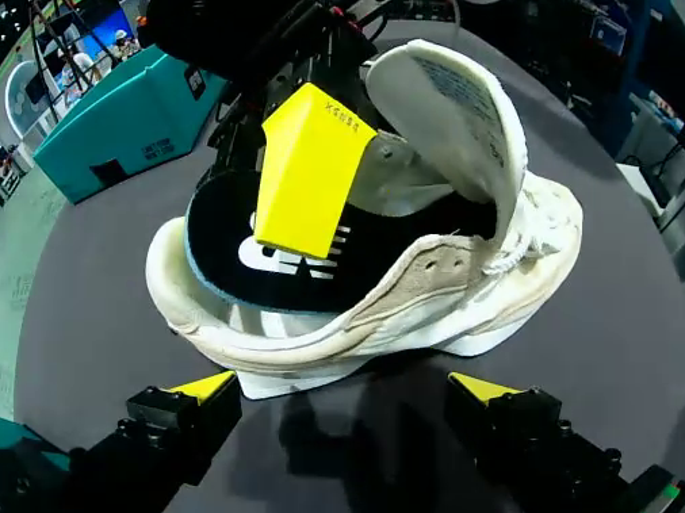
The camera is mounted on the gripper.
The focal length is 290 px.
Give me the range from the camera to pixel (137, 297).

0.229 meters.

How much larger is the depth of pixel (217, 77) than that of pixel (463, 325)?

0.272 meters.

Which is nearest the camera out of pixel (546, 113) and pixel (159, 99)?

Pixel (159, 99).

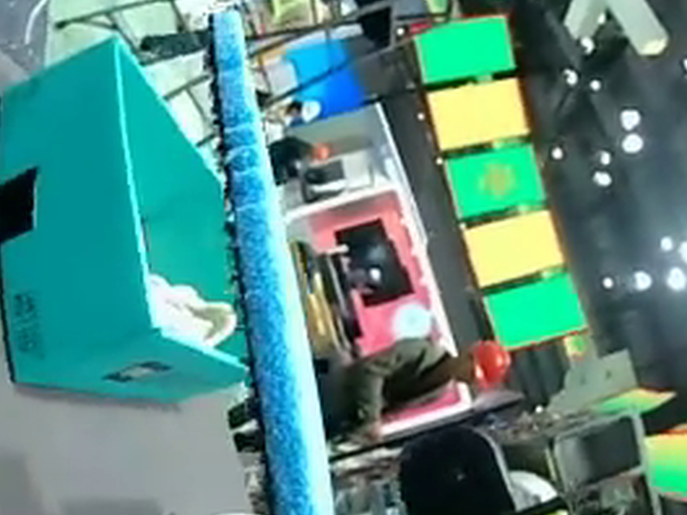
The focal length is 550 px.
Give me the range from the camera to pixel (123, 206).

0.416 meters.

How much larger is the depth of pixel (63, 6) than that of pixel (579, 482)?

0.621 meters.

Which is nearest the camera out of pixel (420, 89) and pixel (204, 503)?

Pixel (204, 503).

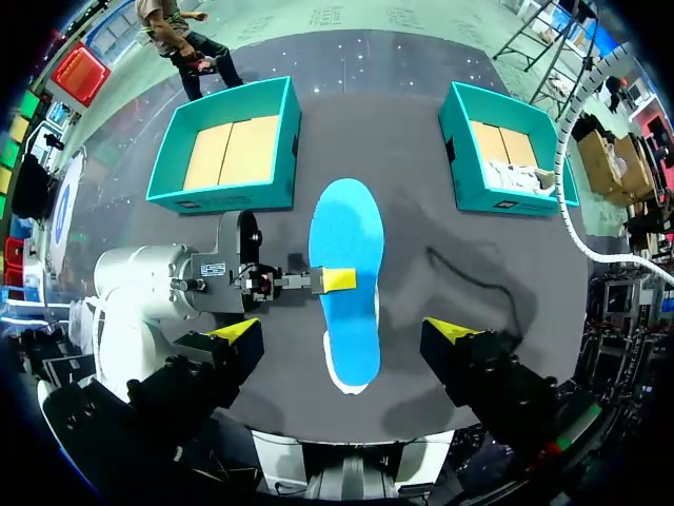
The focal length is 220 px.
Give me the range from the camera to the table located at (442, 274).

0.470 meters.

How much larger is the depth of the teal shoebox located at (226, 194) than that of pixel (333, 334)?

0.180 meters.

Which is nearest the camera out of pixel (244, 193) and the blue insole located at (348, 221)?

The blue insole located at (348, 221).

